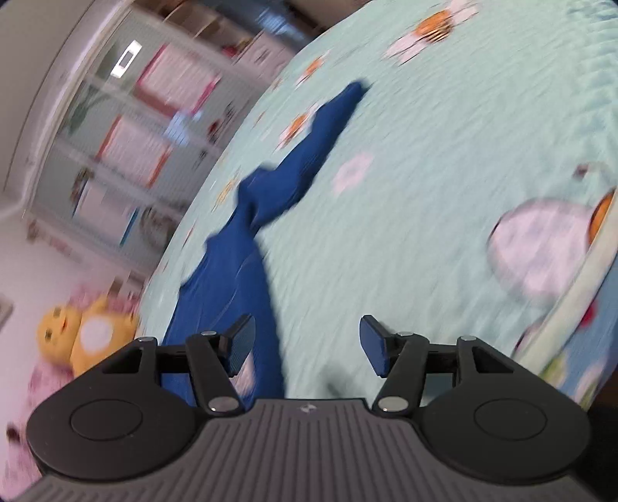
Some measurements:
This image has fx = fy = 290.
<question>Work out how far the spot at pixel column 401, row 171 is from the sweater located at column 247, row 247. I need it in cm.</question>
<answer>~22.6 centimetres.</answer>
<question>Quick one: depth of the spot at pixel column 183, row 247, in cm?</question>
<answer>~101.9 centimetres.</answer>
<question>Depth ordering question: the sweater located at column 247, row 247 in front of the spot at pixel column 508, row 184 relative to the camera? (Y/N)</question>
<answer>N.</answer>
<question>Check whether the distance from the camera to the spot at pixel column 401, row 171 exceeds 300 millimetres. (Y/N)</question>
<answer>N.</answer>
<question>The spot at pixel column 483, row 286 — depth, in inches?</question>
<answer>~4.8 inches.</answer>
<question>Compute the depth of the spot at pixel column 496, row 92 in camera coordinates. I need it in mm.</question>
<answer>~160 millimetres.</answer>
